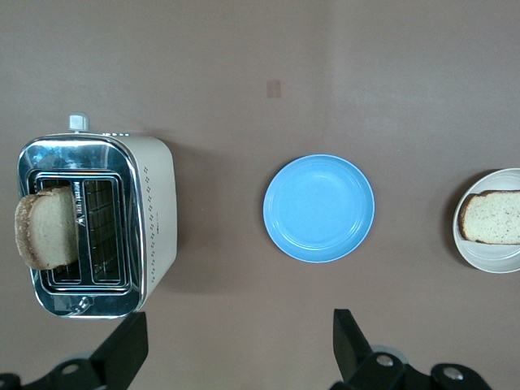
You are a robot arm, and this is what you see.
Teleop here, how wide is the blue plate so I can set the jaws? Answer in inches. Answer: 7.9 inches
